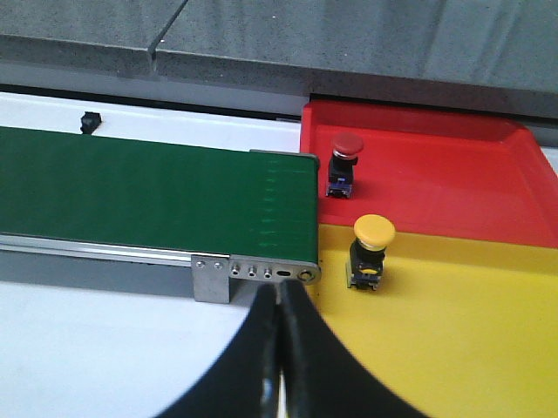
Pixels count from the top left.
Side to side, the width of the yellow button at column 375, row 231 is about 3.6 cm.
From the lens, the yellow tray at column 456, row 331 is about 40.4 cm away.
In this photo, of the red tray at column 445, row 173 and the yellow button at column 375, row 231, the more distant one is the red tray.
